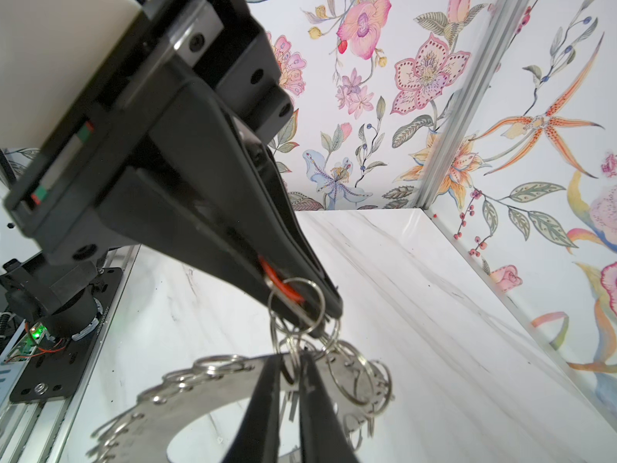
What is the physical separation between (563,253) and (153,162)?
0.649m

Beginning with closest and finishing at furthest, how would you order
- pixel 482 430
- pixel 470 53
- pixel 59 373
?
pixel 59 373 < pixel 482 430 < pixel 470 53

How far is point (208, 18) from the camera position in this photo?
7.6 centimetres

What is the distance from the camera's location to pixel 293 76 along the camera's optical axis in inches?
20.66

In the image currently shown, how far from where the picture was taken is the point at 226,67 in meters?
0.089

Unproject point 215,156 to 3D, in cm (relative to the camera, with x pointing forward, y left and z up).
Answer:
(7.2, 2.7, 2.0)

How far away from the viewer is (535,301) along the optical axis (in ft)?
1.770

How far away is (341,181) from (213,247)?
2.161 ft

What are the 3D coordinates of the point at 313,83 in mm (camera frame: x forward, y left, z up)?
(542, -8, 295)

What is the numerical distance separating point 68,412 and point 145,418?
337mm

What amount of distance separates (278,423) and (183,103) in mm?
85

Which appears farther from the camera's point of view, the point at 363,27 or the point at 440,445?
the point at 363,27

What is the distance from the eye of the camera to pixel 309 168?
0.665 m

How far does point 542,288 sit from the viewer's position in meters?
0.528

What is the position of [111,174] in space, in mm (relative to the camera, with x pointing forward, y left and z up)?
(70, 57, 15)

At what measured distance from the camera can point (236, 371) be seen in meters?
0.101

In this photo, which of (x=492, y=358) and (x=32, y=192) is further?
(x=492, y=358)

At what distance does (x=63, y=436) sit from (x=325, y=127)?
2.099ft

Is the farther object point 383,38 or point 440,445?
point 383,38

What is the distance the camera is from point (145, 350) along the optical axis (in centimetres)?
36.8

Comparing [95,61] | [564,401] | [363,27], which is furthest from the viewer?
[363,27]

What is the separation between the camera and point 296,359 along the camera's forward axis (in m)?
0.092

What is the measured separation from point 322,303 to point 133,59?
9.3cm
